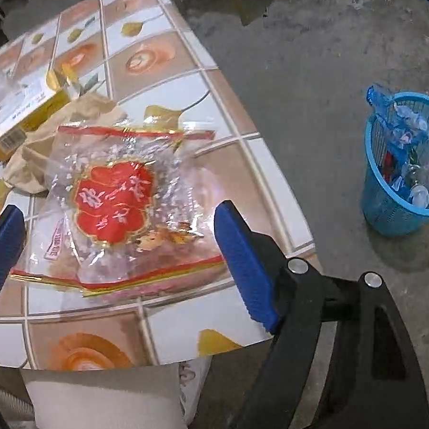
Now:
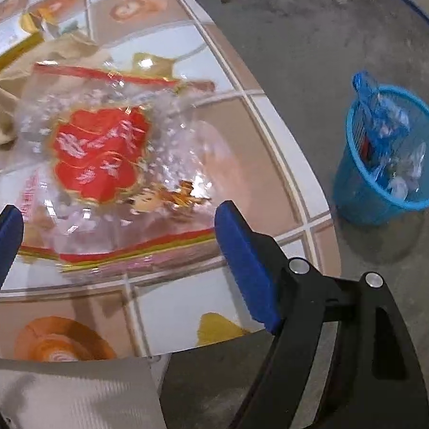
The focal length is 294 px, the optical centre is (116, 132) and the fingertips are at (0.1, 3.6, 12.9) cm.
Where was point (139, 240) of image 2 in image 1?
[148, 270]
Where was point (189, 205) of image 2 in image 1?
[187, 242]
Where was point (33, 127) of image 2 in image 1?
[60, 184]
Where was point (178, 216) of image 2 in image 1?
[180, 250]
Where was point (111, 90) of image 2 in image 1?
[125, 145]
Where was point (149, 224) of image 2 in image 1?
[155, 257]
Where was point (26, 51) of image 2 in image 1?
[53, 109]
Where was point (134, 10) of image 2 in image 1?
[146, 62]
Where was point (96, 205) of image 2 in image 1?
[108, 246]
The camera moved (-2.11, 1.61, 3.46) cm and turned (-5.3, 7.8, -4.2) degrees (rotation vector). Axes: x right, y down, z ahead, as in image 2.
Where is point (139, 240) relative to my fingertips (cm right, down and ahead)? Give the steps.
Same point in image 1: (148, 270)
Lens distortion: large, but it mostly cancels out here
Corrected for the turn = (148, 270) rotated by (5.3, -7.8, 4.2) degrees = (99, 238)
Shift in x = 99 - 139 = -40 px
Pixels from centre = 99 - 116 = -17 px
Depth = (focal length · move right - pixels from centre · move ahead) / shift = (294 · (-2.11) - (-17) · 3.46) / (-40) = (-620.34 - (-58.82)) / (-40) = -561.52 / (-40) = 14.0 cm
Right of the camera ≈ 1.2 cm
Down from the camera ≈ 5.4 cm
Offset = (right, down, depth) - fingertips = (1.2, 5.4, 14.0) - (0.1, 3.6, 12.9) = (1.1, 1.8, 1.1) cm
Would the fingertips close on that exact spot? no
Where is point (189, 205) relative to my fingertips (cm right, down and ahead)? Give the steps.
Same point in image 1: (187, 242)
Lens distortion: large, but it mostly cancels out here
Corrected for the turn = (187, 242) rotated by (5.3, -7.8, 4.2) degrees = (137, 213)
Shift in x = 137 - 189 = -52 px
Pixels from centre = 137 - 116 = 21 px
Depth = (focal length · move right - pixels from centre · move ahead) / shift = (294 · (-2.11) - 21 · 3.46) / (-52) = (-620.34 - 72.66) / (-52) = -693 / (-52) = 13.3 cm
Right of the camera ≈ 3.5 cm
Down from the camera ≈ 3.5 cm
Offset = (right, down, depth) - fingertips = (3.5, 3.5, 13.3) - (0.1, 3.6, 12.9) = (3.4, -0.1, 0.4) cm
Would the fingertips close on that exact spot? maybe
